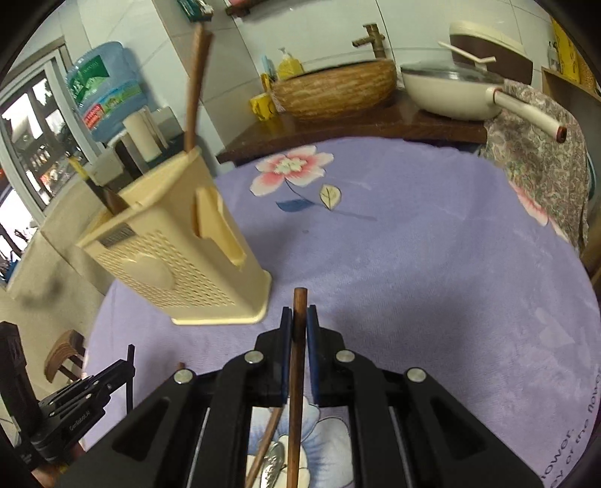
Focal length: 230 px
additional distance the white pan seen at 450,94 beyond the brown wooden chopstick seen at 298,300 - 19.0 cm.
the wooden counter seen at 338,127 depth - 49.7 cm.
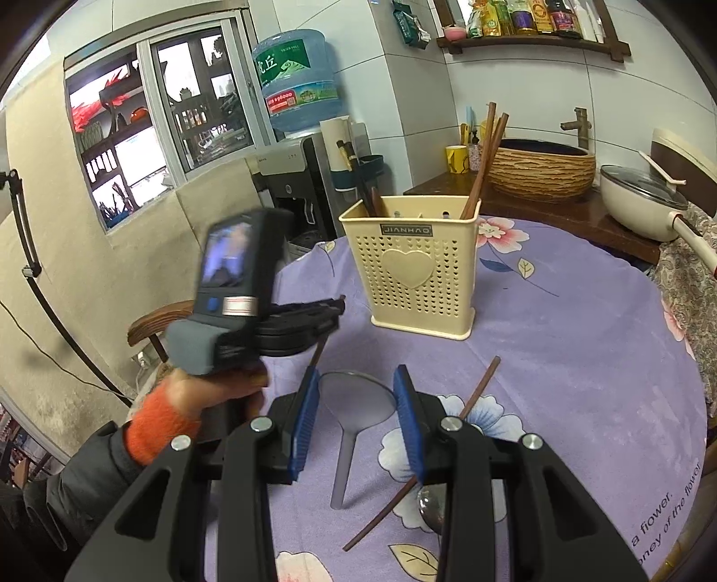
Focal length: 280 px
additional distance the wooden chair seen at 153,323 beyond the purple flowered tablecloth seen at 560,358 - 27.6 cm.
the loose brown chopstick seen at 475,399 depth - 24.5 cm.
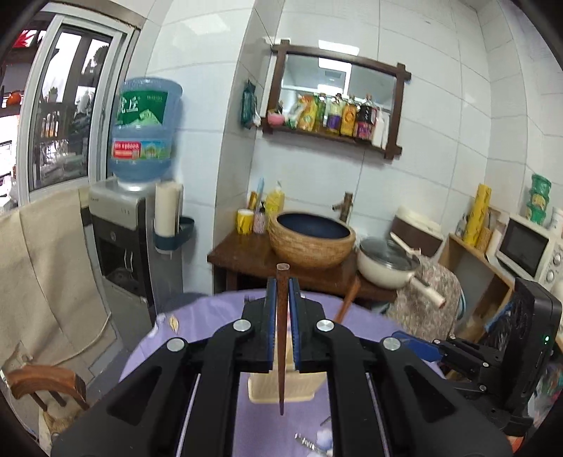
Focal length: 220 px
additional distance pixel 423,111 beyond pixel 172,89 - 31.9 cm.
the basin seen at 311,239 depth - 78.7 cm.
